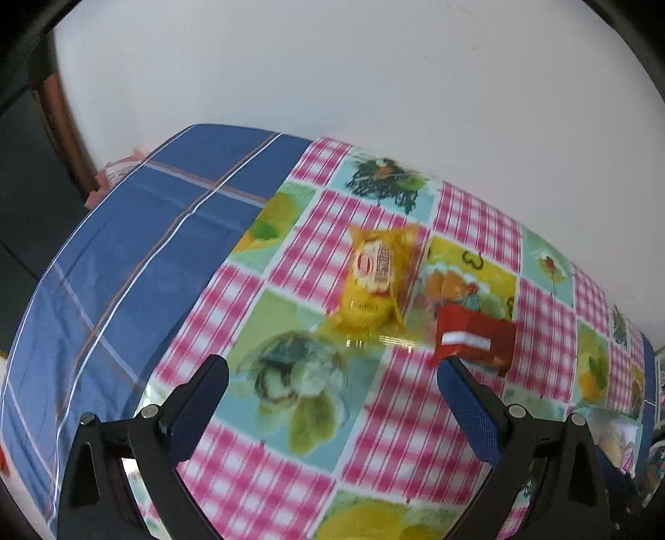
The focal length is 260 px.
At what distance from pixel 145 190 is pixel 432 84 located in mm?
399

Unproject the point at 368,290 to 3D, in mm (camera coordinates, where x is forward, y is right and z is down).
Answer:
(173, 25, 4)

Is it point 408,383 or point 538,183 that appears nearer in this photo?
point 408,383

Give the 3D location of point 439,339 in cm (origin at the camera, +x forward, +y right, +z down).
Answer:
(19.9, 9.1, 4.6)

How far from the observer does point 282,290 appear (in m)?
0.219

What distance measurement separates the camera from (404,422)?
0.575 ft

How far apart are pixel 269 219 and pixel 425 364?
20.4cm

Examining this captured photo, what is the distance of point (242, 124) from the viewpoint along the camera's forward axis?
0.357 meters

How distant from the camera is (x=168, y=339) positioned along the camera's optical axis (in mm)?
188

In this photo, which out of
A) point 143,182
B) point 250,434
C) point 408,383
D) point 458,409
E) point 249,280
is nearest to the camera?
point 458,409

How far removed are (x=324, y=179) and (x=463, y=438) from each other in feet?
0.976

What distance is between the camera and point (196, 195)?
10.76 inches

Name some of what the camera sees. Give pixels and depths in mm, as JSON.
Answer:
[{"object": "yellow crinkled plastic snack packet", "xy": [374, 278], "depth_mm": 175}, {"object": "white label strip", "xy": [474, 337], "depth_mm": 185}]

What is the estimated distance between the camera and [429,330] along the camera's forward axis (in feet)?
0.697

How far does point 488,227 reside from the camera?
0.260 meters

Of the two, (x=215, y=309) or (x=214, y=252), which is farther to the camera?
(x=214, y=252)

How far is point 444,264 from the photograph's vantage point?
239 millimetres

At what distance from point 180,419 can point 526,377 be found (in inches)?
11.23
